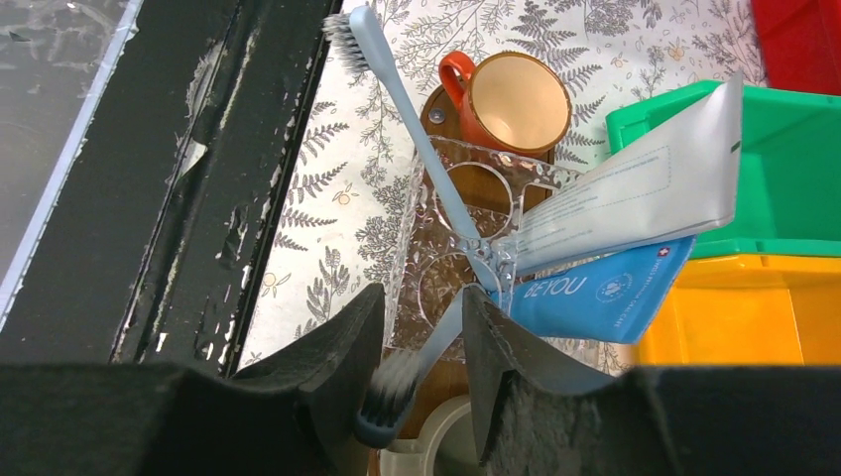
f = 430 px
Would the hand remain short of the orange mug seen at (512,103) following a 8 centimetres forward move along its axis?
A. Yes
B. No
A. Yes
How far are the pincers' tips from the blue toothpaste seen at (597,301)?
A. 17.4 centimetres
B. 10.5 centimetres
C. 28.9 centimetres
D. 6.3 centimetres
D. 6.3 centimetres
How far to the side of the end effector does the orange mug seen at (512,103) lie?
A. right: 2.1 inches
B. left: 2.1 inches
A. right: 2.1 inches
